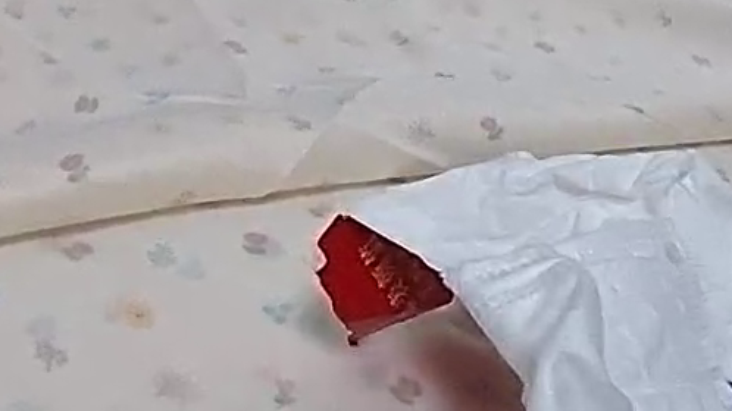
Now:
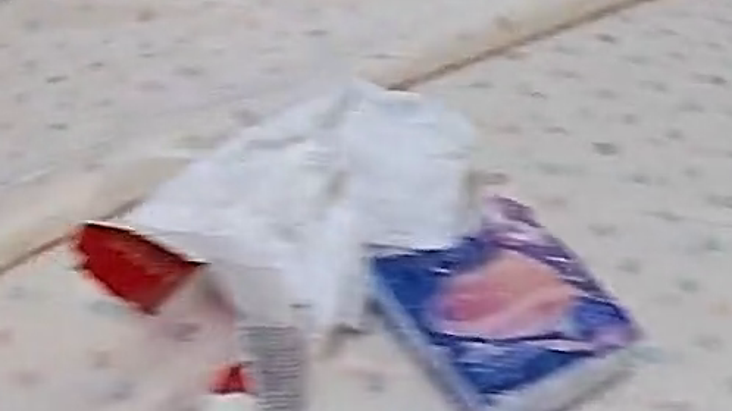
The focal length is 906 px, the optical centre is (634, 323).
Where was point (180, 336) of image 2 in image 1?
[395, 393]
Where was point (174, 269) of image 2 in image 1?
[411, 301]
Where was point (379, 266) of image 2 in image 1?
hidden
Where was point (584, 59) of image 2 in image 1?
out of view
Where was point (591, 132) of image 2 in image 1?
out of view
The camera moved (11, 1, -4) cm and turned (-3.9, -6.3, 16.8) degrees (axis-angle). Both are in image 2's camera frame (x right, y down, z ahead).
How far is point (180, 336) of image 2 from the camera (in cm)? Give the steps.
In image 1: (395, 393)
Lens distortion: too large to triangulate
Estimated depth ≈ 25.1 cm
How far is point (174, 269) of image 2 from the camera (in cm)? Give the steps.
In image 1: (411, 301)
Lens distortion: too large to triangulate
Estimated depth ≈ 24.7 cm
